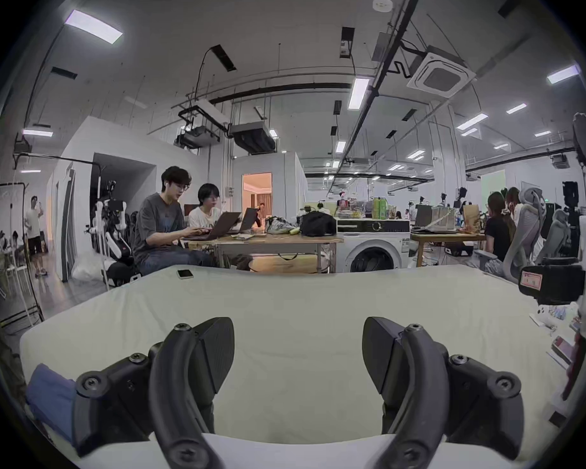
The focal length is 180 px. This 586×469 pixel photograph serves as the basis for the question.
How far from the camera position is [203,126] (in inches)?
170.46

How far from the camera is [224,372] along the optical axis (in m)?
0.09

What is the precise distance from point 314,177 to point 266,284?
780.7 cm

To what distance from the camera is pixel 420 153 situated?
5786 millimetres

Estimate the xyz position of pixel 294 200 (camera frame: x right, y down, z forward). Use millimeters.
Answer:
(49, -1179, 6252)

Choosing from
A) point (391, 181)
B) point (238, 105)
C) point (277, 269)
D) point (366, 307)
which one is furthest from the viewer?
point (391, 181)

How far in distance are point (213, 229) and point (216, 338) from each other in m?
1.07

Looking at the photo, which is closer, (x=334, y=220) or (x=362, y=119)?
(x=334, y=220)

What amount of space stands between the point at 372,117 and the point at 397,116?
116.5cm

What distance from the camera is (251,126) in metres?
4.57

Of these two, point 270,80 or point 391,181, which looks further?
point 391,181

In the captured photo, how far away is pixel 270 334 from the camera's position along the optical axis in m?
0.43

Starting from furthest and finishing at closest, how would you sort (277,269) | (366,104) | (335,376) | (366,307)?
(366,104), (277,269), (366,307), (335,376)

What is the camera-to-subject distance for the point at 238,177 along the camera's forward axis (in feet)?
20.16

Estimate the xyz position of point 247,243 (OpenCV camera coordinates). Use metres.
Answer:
(-0.266, 0.052, 1.034)

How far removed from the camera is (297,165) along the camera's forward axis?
6410 millimetres

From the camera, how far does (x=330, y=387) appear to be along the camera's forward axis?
0.25 metres

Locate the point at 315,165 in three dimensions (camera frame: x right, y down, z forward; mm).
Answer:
(1021, -3174, 7896)

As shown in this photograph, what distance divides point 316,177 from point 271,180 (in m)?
2.68

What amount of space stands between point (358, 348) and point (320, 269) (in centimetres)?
98.6

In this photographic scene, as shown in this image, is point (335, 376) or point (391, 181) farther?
point (391, 181)

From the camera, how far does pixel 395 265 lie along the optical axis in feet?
4.05

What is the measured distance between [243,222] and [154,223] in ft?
2.24
